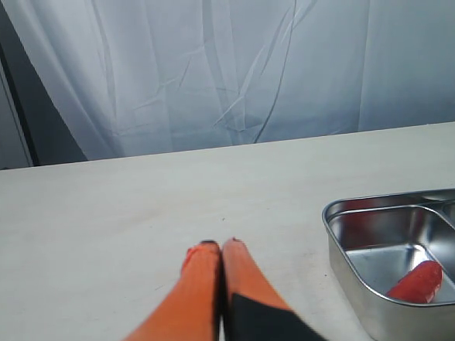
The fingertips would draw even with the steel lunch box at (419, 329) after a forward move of 0.133 metres.
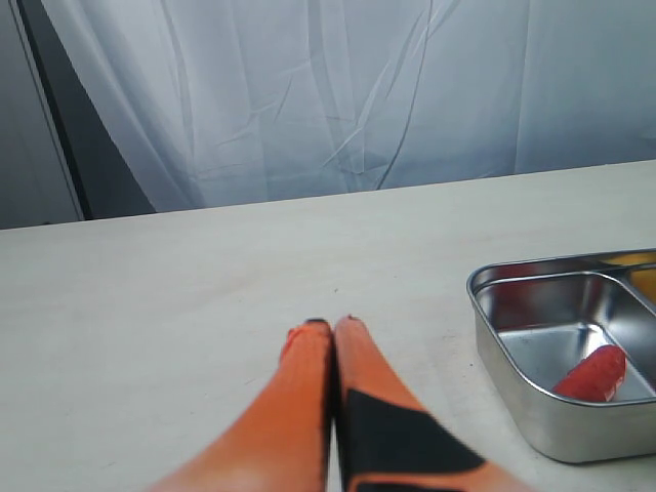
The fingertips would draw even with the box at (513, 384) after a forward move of 0.167 metres.
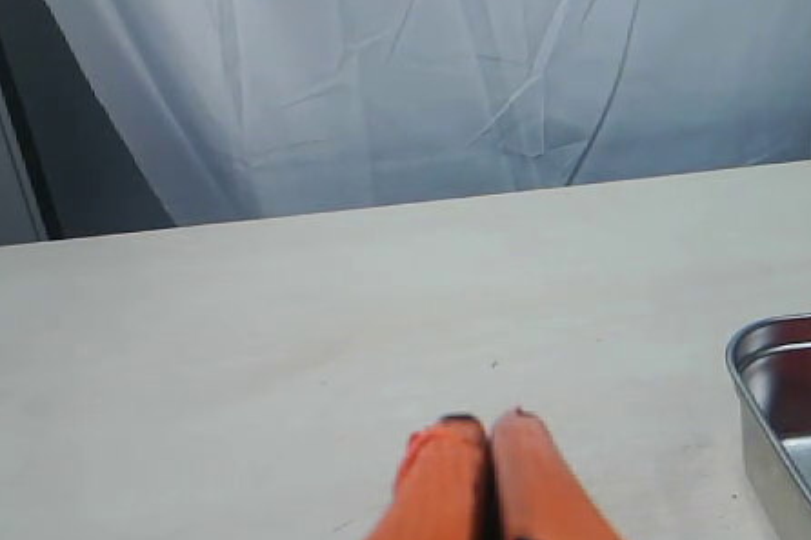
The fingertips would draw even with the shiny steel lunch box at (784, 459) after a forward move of 0.189 metres.
